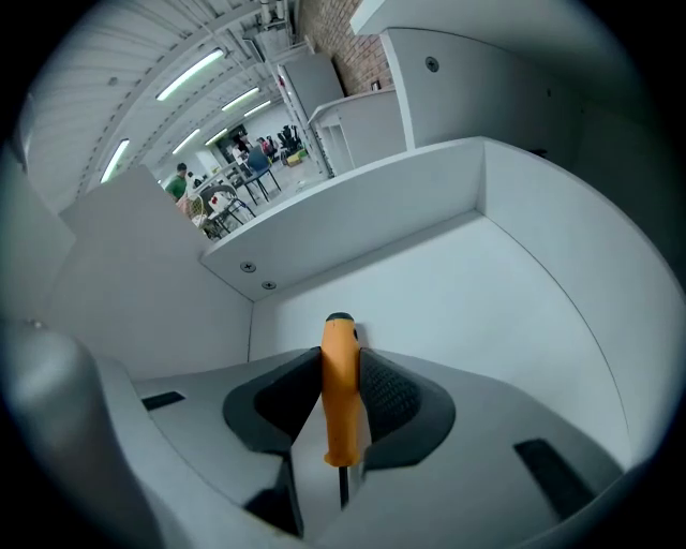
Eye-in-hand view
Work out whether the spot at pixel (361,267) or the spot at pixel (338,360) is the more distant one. Looks like the spot at pixel (361,267).
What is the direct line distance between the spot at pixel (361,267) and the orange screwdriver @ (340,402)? I get 114 mm.
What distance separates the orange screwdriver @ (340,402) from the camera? Its depth is about 91 mm.
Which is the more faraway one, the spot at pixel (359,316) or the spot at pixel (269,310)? The spot at pixel (269,310) is the farther one.
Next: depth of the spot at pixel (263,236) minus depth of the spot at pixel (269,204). Roughly -2082 mm.
